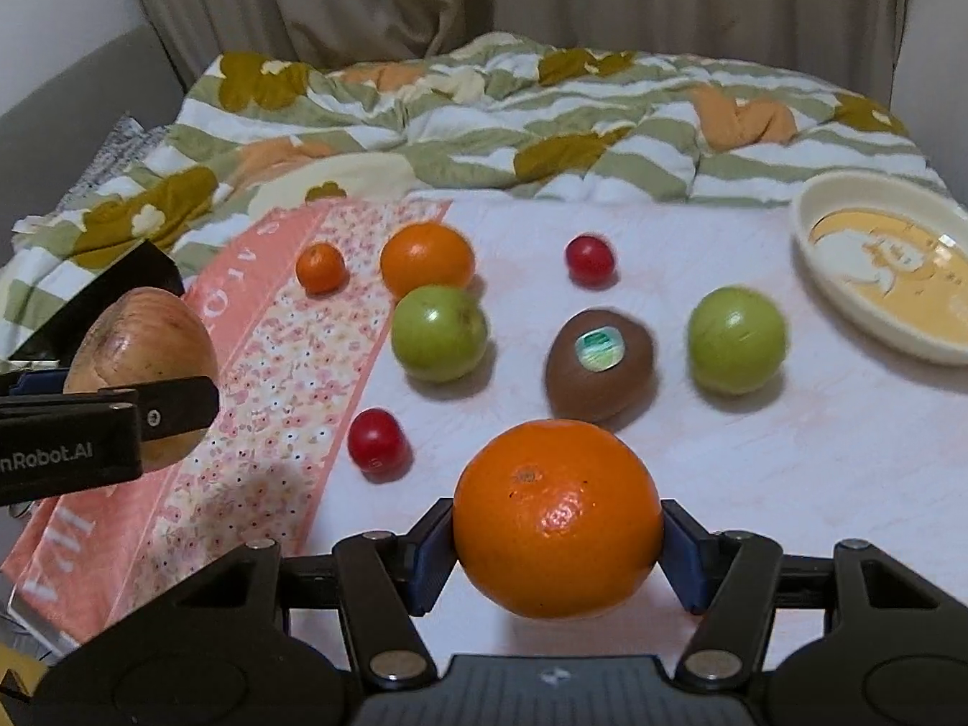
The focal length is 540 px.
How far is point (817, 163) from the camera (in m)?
0.78
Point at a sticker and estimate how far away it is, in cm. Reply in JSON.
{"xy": [600, 351], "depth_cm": 25.0}
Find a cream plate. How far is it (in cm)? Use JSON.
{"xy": [907, 266], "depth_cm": 33.0}
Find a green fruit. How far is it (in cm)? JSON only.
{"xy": [735, 334], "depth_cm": 24.8}
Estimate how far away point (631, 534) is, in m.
0.12
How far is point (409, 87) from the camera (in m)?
0.97
